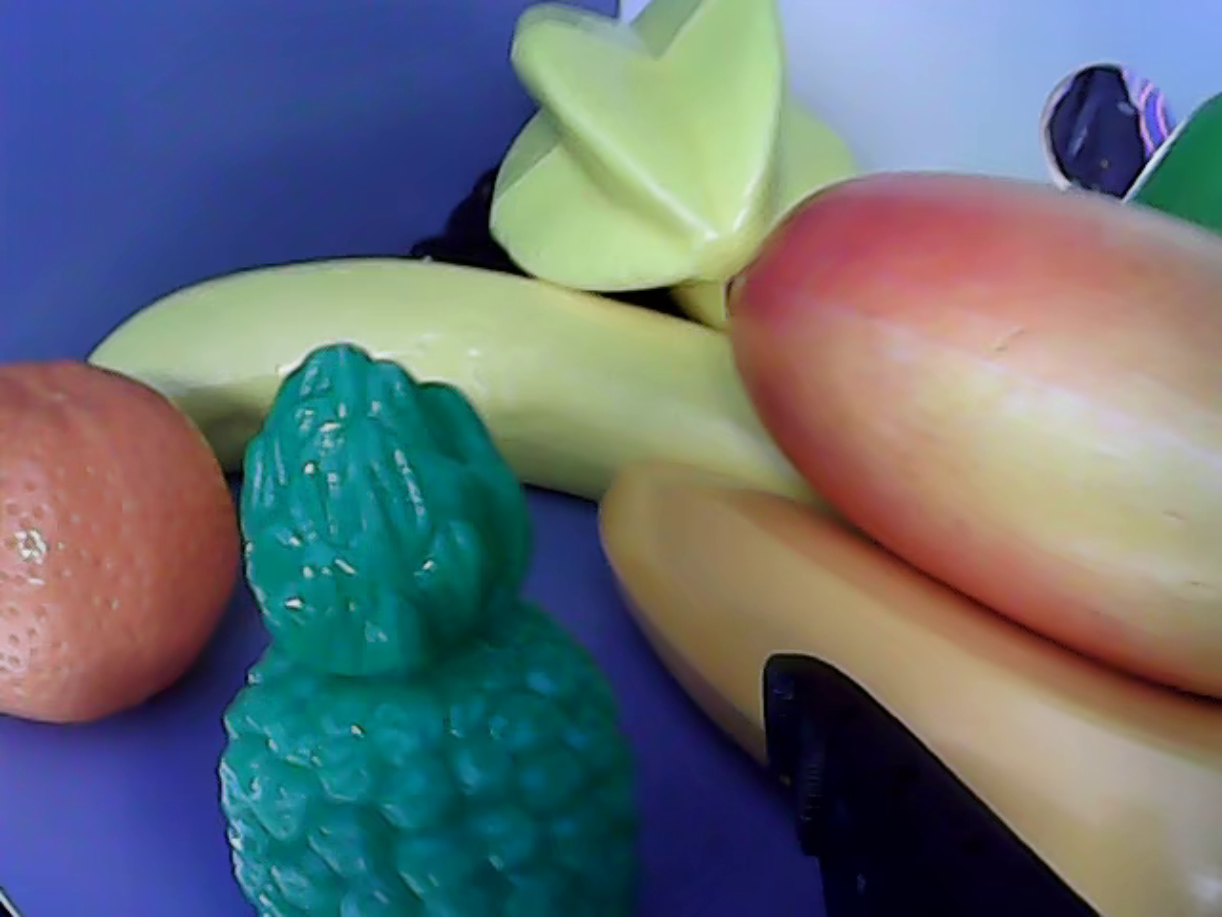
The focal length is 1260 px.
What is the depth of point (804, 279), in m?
0.156
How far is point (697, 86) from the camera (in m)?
0.223
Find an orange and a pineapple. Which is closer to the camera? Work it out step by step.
Orange: at (96, 543), depth ≈ 15.5 cm
Pineapple: at (411, 669), depth ≈ 10.7 cm
Depths: 10.7 < 15.5
Closer: pineapple
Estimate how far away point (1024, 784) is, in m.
0.132
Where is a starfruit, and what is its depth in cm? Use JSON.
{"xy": [650, 142], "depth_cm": 21.5}
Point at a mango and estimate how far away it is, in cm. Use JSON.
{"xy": [993, 404], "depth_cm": 13.5}
